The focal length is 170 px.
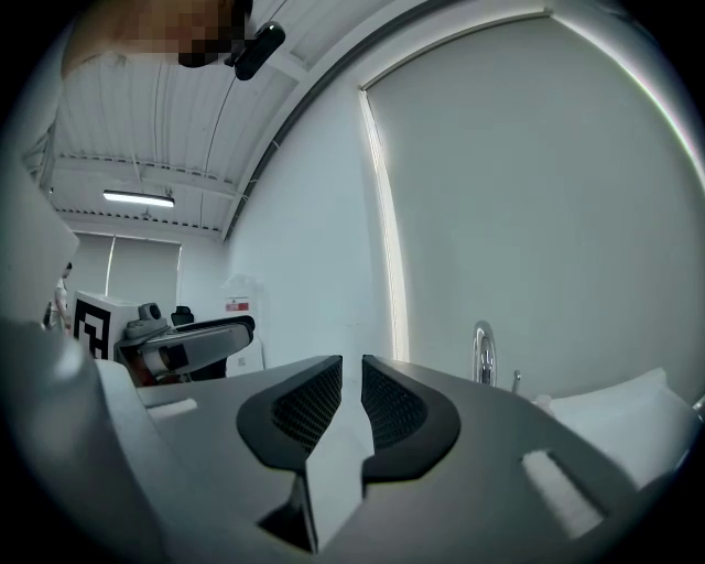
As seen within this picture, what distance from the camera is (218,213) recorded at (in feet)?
7.884

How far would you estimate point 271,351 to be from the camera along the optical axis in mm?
1003

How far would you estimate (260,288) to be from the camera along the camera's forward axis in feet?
3.797

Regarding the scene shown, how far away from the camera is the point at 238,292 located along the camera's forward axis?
3.459 ft

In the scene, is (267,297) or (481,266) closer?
(481,266)

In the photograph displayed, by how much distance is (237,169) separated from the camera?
5.367 ft

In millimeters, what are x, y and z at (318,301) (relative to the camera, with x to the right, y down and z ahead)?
(-147, 97, 682)

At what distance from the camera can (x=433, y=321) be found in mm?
479

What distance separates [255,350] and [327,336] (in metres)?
0.759

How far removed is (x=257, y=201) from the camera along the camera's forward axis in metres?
1.577

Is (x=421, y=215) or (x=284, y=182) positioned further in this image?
(x=284, y=182)

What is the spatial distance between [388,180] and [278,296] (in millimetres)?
867

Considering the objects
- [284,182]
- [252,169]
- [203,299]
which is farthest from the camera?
[203,299]

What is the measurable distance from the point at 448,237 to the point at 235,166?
2.462 meters

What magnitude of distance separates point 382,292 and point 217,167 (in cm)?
252.8

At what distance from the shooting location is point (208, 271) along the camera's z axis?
2.780 metres

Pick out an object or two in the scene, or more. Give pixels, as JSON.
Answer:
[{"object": "tap", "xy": [483, 354]}]

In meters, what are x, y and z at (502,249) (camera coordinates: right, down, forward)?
(0.407, -0.078, 0.363)
